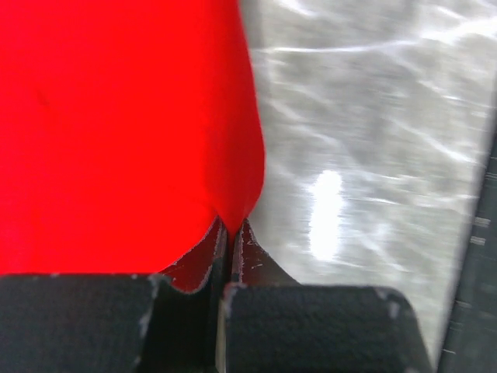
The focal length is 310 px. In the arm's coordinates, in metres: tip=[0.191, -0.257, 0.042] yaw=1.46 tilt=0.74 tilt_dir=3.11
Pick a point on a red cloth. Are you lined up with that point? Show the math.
Red cloth: at (132, 139)
Going straight down, the gripper lands at: (240, 211)
Gap right in the image ≈ -0.062 m
Gap up in the image ≈ 0.040 m
Image right, in the arm's axes = (cos(yaw), sin(yaw)) = (cos(1.46), sin(1.46)) = (0.111, 0.994)
Image up, in the arm's axes = (-sin(yaw), cos(yaw)) = (-0.994, 0.111)
Move = gap right × image right + gap up × image up = -0.062 × (0.111, 0.994) + 0.040 × (-0.994, 0.111) = (-0.047, -0.057) m
Goal = tip + move = (0.191, -0.257) + (-0.047, -0.057) = (0.144, -0.314) m
Length of the move = √((-0.047)² + (-0.057)²) = 0.074 m
Lined up (within 0.02 m)? 0.074 ≥ 0.02, so no
